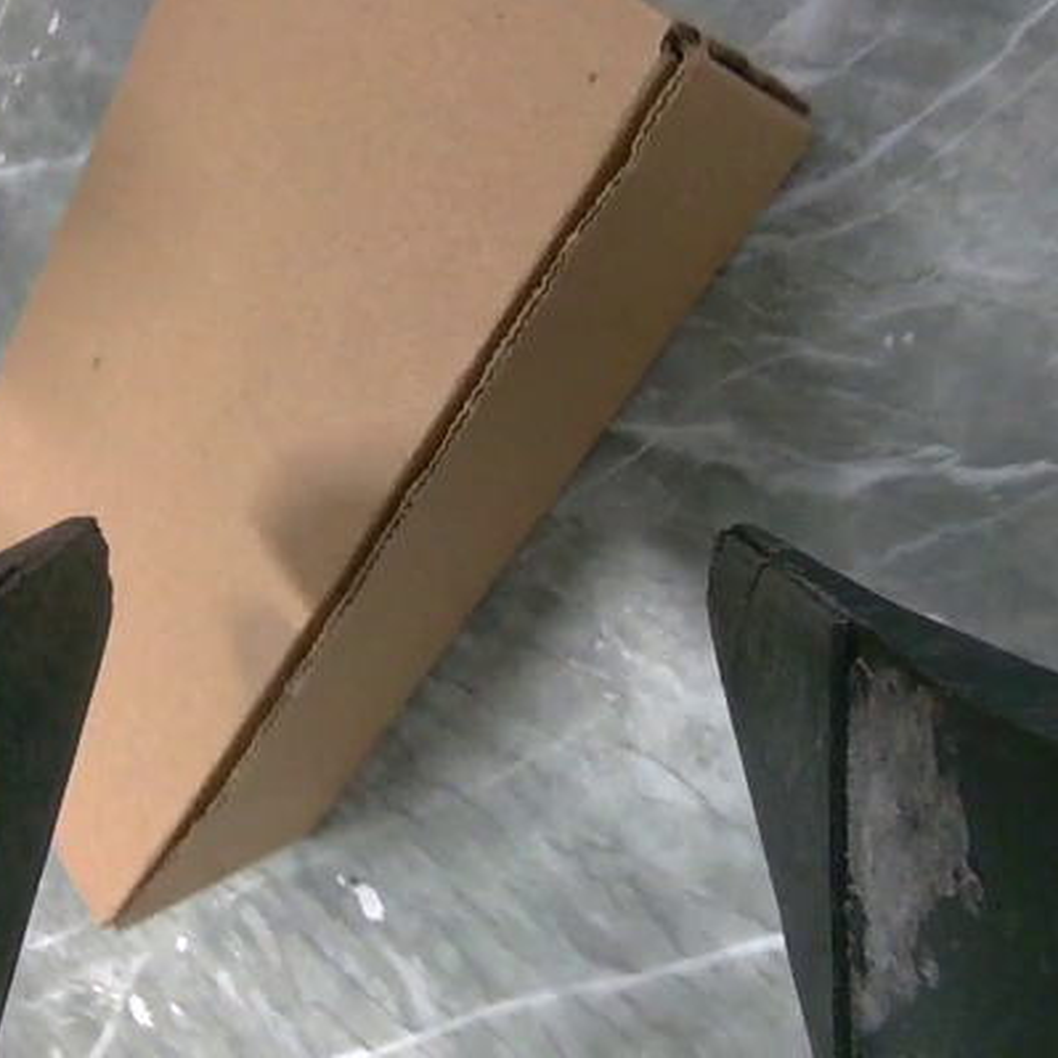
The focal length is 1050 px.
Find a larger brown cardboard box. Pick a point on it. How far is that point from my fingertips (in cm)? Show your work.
Where the fingertips would meet: at (427, 532), depth ≈ 14.9 cm
Larger brown cardboard box: at (414, 184), depth ≈ 14.5 cm
Ahead = object depth - fingertip depth = 14.5 - 14.9 = -0.4 cm
Right of the fingertips ≈ -0.2 cm
Down from the fingertips ≈ -4.9 cm
Total distance = √(ahead² + right² + down²) = √((-0.4)² + (-0.2)² + (-4.9)²) = 4.9 cm
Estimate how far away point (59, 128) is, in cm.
28.3
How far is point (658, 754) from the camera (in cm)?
17.9
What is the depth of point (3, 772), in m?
0.11
